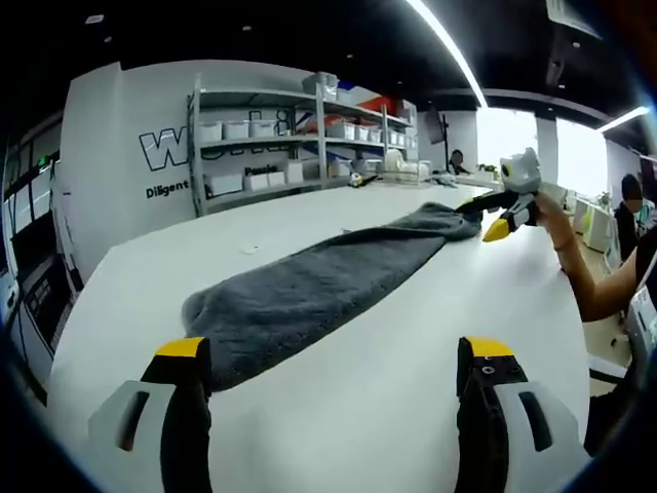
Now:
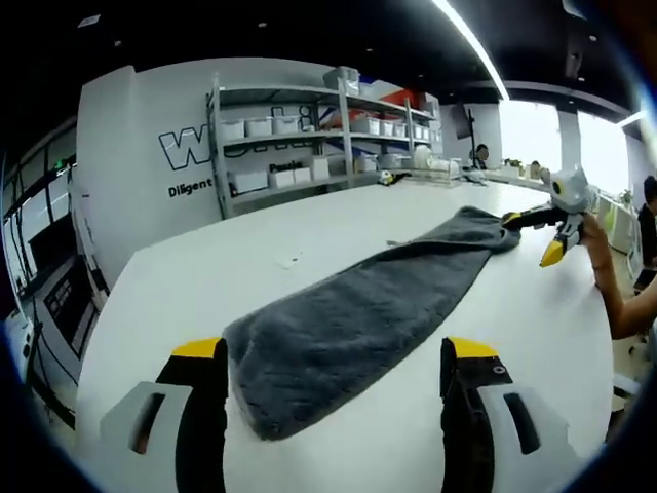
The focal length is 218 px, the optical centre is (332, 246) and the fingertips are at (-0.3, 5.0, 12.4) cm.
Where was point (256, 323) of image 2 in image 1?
[212, 292]
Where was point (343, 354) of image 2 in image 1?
[284, 316]
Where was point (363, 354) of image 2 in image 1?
[304, 316]
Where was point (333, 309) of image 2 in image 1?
[281, 282]
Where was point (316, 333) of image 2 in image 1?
[263, 299]
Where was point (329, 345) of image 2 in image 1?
[272, 309]
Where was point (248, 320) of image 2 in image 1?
[206, 291]
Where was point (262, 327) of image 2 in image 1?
[216, 295]
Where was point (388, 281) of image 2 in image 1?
[338, 261]
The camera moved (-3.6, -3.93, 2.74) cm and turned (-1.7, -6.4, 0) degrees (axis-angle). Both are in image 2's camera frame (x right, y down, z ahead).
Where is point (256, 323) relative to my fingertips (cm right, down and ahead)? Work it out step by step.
In image 1: (212, 292)
Lens distortion: significant, but it mostly cancels in the depth
Corrected for the turn = (212, 292) rotated by (1.7, 6.4, 0) degrees = (243, 283)
Shift in y = 283 - 323 = -40 px
Pixels from centre = 283 - 246 = 37 px
Depth = (focal length × move down - pixels from centre × move ahead) / shift = (218 × (-3.93) - 37 × 2.74) / (-40) = (-856.74 - 101.38) / (-40) = -958.12 / (-40) = 24.0 cm
Right of the camera ≈ -9.1 cm
Down from the camera ≈ 9.2 cm
Offset = (right, down, depth) - fingertips = (-9.1, 9.2, 24.0) - (-0.3, 5.0, 12.4) = (-8.8, 4.2, 11.6) cm
Between the fingers? no
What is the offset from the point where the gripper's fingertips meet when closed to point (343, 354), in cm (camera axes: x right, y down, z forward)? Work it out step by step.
In image 1: (284, 316)
Lens distortion: too large to triangulate
Estimated depth ≈ 19.4 cm
Right of the camera ≈ 1.0 cm
Down from the camera ≈ 10.6 cm
Offset = (right, down, depth) - fingertips = (1.0, 10.6, 19.4) - (-0.3, 5.0, 12.4) = (1.3, 5.6, 7.0) cm
Between the fingers? no
